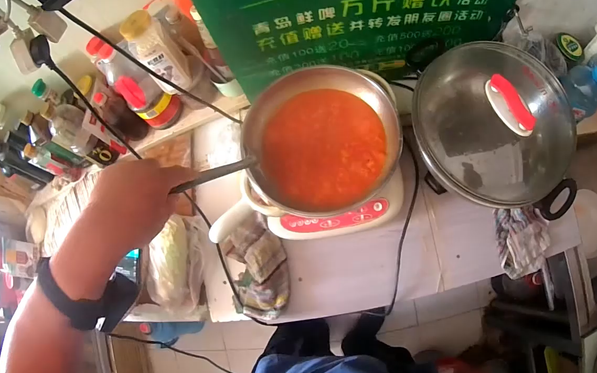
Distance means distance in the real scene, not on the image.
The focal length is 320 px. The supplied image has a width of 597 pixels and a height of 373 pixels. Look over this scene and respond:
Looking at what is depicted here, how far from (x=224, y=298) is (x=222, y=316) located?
0.04m

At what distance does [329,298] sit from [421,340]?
3.042ft

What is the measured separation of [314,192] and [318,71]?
0.24 m

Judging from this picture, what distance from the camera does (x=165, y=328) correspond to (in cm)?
112.7

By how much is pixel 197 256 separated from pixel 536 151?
743mm

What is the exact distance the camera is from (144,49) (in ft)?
1.78

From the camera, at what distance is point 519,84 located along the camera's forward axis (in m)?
0.54

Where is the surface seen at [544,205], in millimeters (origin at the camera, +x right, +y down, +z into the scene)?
(417, 37, 434)

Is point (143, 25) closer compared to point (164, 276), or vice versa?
point (143, 25)

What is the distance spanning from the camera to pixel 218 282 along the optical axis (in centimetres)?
68.2

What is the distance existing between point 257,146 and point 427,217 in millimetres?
378

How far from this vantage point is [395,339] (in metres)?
1.25

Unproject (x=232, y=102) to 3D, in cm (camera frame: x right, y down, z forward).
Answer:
(-16.0, -19.7, 74.3)

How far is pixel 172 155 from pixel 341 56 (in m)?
0.46

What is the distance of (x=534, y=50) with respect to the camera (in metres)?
0.51

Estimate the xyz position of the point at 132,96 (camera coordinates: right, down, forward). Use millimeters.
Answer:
(-364, -189, 616)

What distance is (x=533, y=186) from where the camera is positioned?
1.671ft

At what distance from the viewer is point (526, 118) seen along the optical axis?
40.5 cm

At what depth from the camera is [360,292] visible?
24.18 inches
